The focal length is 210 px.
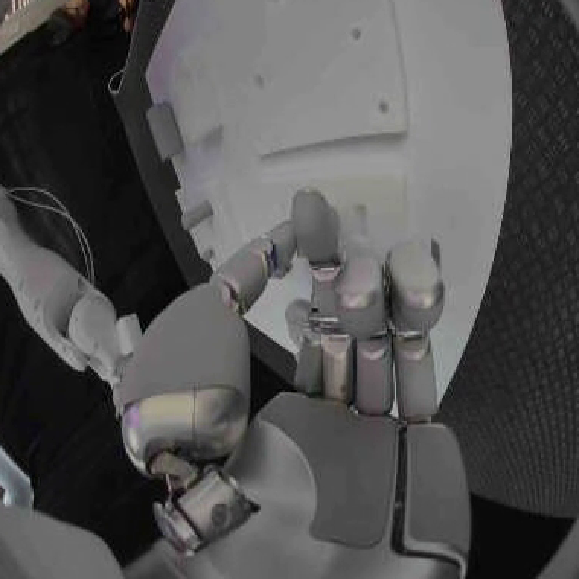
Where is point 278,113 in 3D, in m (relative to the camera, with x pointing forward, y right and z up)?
(0.110, -0.007, 0.087)

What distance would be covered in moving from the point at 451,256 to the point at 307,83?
0.110 metres

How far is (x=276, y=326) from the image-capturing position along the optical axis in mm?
301

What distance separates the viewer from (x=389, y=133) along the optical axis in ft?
0.279

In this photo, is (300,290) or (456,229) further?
(300,290)

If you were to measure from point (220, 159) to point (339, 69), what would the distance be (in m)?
0.141

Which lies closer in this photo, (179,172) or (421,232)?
(421,232)

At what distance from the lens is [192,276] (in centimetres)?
53.3

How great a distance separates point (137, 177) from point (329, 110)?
1.990 ft

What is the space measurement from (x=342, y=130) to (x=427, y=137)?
4.3cm

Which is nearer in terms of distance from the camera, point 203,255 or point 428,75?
point 428,75

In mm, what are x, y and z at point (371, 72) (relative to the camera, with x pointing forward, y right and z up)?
(69, 37, 78)

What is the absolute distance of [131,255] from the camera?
21.34 inches

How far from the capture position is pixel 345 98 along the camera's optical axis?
0.271 feet

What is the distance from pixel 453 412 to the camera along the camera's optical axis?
149mm

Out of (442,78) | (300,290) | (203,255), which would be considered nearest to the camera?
(442,78)

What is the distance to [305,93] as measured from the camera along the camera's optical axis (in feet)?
0.306

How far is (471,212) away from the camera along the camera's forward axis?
0.250 ft

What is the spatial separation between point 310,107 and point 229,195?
5.09 inches

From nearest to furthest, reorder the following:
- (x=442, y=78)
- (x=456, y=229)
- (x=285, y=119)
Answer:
1. (x=442, y=78)
2. (x=456, y=229)
3. (x=285, y=119)

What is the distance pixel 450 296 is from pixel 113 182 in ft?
2.362

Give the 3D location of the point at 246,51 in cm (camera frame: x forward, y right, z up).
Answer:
(9.9, -2.9, 12.7)

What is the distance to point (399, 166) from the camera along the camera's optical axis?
3.57 inches
